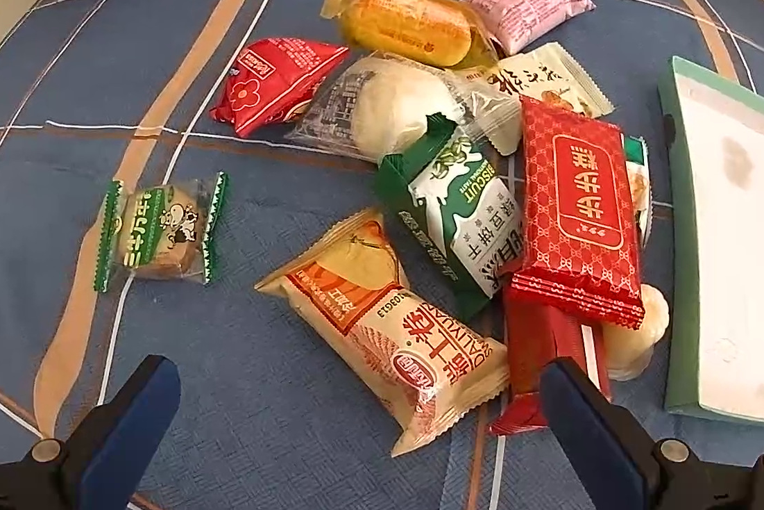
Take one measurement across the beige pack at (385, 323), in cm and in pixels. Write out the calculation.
Physical size ≈ 7.6 cm
Opposite edges: (319, 240), (461, 417)
Size in the image = √((461 - 319)² + (417 - 240)²) = 227 px
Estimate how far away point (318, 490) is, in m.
0.147
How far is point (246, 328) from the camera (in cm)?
18.2
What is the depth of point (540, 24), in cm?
23.7
